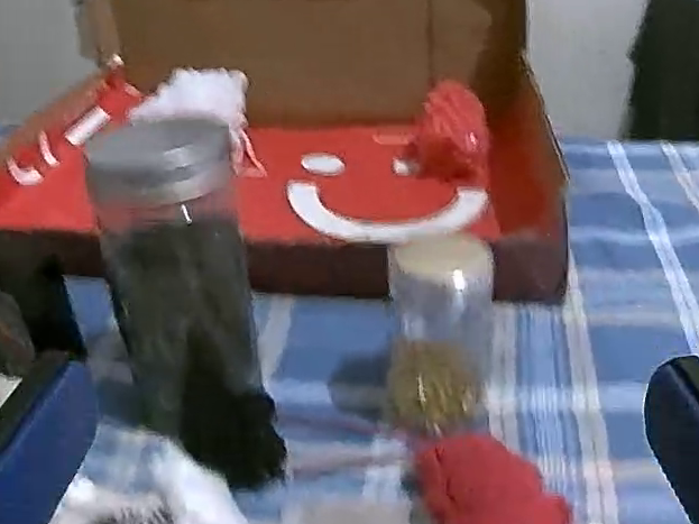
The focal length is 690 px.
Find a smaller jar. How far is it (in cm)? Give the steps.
Pixel: (431, 384)
Edges: (394, 335), (491, 335)
Apparent size = 491 - 394 = 97 px
Actual size ~ 3.8 cm
Distance from the camera = focal length * actual size / apparent size = 690 * 3.8 / 97 = 27.0 cm
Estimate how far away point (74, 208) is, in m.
0.450
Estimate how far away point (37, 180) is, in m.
0.462
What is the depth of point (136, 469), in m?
0.251
